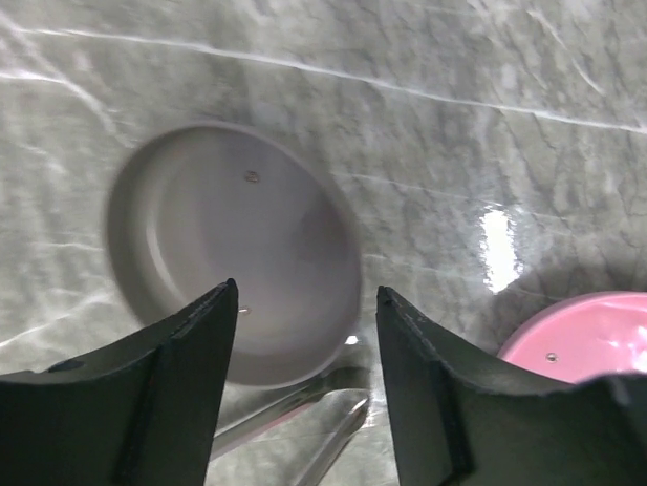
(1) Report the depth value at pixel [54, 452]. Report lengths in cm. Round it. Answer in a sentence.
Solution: From the viewpoint of this photo, pixel [54, 452] is 6 cm away.
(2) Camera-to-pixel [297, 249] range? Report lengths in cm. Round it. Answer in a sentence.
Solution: The distance between the lens and pixel [297, 249] is 19 cm.
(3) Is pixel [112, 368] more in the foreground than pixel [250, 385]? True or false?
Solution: true
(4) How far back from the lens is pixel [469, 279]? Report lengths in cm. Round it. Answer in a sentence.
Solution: Pixel [469, 279] lies at roughly 19 cm from the camera.
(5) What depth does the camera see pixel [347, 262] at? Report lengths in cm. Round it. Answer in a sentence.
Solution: Pixel [347, 262] appears at a camera distance of 19 cm.
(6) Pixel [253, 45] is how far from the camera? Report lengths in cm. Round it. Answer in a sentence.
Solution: Pixel [253, 45] sits 18 cm from the camera.
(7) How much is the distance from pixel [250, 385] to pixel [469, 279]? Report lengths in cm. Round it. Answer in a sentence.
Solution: The straight-line distance between pixel [250, 385] and pixel [469, 279] is 11 cm.
